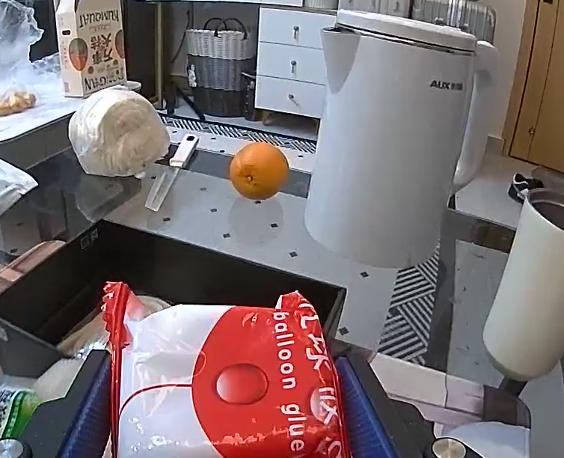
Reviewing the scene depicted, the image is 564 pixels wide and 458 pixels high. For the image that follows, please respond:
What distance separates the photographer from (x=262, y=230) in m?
0.47

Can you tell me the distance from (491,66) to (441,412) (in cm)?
34.3

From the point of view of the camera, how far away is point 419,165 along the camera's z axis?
38.9 centimetres

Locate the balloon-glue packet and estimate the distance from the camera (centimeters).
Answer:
(227, 397), 9.7 centimeters

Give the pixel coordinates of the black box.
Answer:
(145, 269)

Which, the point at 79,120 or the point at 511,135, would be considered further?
the point at 511,135

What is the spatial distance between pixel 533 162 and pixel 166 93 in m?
2.03

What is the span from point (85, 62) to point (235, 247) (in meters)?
0.98

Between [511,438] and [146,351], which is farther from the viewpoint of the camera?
[511,438]

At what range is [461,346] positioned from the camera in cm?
34.4

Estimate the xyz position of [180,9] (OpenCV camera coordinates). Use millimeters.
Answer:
(-522, -1206, 2263)

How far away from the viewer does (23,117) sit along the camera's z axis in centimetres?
101.6

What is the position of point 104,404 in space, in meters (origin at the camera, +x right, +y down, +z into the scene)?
(-0.040, 0.040, 0.095)

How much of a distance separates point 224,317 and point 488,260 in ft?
1.40

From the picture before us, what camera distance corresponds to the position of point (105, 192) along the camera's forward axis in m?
0.51

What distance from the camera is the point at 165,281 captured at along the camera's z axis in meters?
0.31

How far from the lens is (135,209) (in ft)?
1.57

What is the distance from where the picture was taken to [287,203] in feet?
1.73

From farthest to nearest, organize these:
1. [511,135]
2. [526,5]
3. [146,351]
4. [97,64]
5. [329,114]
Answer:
[511,135] → [526,5] → [97,64] → [329,114] → [146,351]
